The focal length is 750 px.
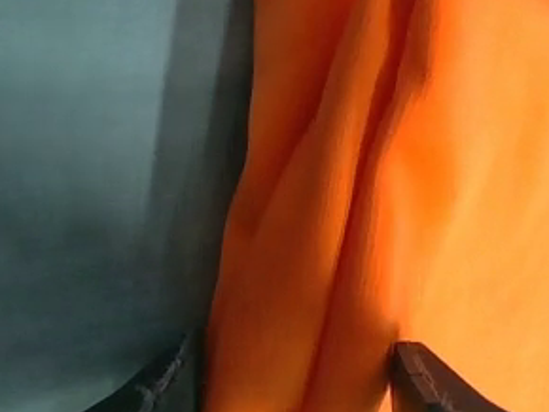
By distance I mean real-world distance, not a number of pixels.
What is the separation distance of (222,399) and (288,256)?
0.03 metres

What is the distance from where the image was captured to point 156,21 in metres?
0.12

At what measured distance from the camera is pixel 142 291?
13.7cm

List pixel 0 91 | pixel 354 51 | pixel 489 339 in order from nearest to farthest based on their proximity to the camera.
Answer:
pixel 0 91 → pixel 354 51 → pixel 489 339

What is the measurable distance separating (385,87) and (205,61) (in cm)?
3.1

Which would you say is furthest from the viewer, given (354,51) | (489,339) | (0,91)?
(489,339)

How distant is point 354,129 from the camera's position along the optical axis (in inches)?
5.09

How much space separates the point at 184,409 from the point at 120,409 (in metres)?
0.02

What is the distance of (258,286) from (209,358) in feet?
0.07

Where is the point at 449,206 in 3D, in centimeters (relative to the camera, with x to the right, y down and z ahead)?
(3.6, 0.0, 15.0)

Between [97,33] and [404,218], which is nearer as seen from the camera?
[97,33]

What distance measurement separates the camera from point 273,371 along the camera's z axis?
0.14m

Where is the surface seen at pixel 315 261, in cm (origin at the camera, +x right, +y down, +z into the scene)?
(0.7, 1.0, 13.3)

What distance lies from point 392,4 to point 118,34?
0.154ft

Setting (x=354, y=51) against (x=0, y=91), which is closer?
(x=0, y=91)

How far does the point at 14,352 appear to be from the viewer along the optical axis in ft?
0.40

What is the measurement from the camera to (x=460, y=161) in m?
0.15

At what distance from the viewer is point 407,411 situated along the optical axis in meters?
0.11

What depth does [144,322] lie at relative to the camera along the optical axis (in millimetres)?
139

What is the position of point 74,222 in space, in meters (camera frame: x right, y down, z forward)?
(-0.032, 0.003, 0.122)

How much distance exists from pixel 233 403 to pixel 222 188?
4.1cm

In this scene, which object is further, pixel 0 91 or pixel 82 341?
pixel 82 341

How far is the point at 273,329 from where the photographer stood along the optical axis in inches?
5.33
